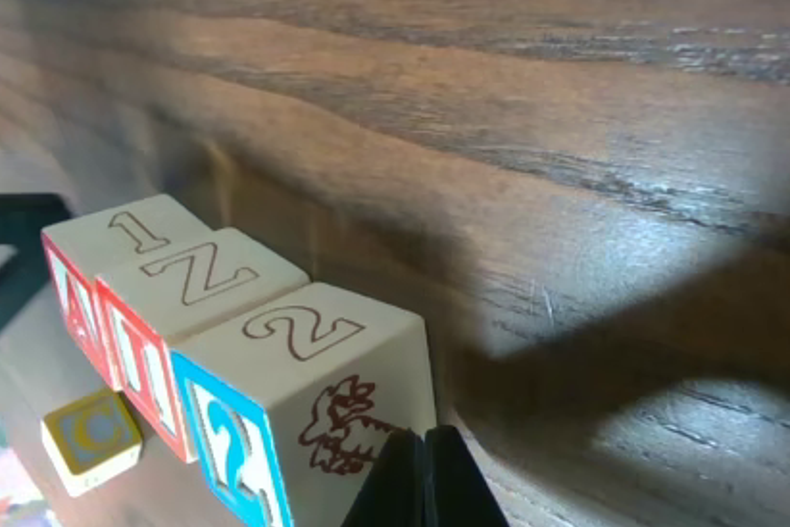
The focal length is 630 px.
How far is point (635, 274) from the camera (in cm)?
6.9
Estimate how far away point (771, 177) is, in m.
0.056
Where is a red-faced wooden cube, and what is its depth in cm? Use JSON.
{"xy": [172, 295], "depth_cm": 11.0}
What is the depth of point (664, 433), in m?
0.073
